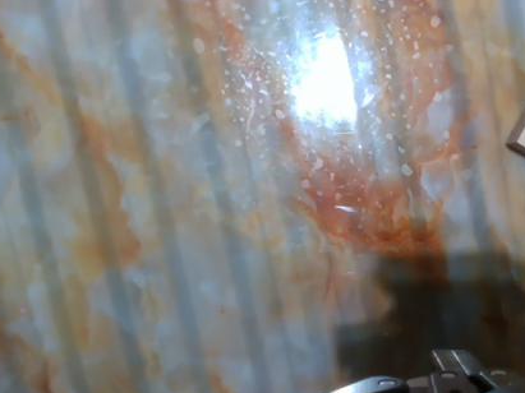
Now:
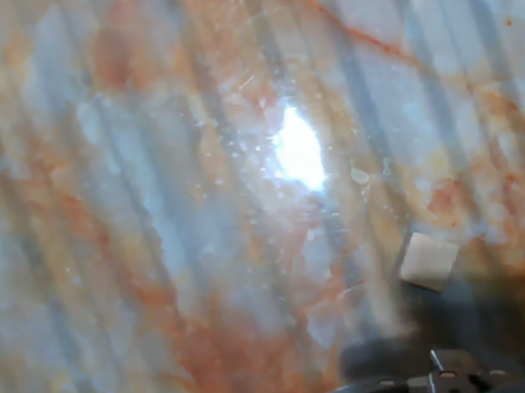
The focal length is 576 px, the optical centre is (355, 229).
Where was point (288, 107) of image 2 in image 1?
out of view
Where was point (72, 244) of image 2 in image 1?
[226, 70]
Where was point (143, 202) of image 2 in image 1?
[294, 42]
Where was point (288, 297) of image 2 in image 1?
[408, 150]
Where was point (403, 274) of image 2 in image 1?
[521, 140]
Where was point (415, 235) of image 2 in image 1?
out of view
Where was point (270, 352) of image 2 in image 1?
[384, 196]
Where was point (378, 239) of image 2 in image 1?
[497, 110]
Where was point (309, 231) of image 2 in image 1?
[437, 93]
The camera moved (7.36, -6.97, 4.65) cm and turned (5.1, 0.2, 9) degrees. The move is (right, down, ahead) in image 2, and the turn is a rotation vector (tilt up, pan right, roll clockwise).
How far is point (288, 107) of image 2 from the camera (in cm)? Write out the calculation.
Match in image 1: out of view, so can't triangulate
Depth by eye ≈ 37.0 cm
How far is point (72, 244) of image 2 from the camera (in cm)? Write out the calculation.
Match in image 1: (226, 70)
Lens distortion: small
With the camera's turn undone = (226, 70) rotated by (-5.1, -0.2, -9) degrees = (207, 145)
Shift in x = 207 - 72 = 135 px
Pixels from centre = 207 - 355 = -148 px
Depth = (focal length * move right - pixels from centre * move ahead) / shift = (576 * 7.36 - (-148) * 4.65) / 135 = (4239.36 - (-688.2)) / 135 = 4927.56 / 135 = 36.5 cm
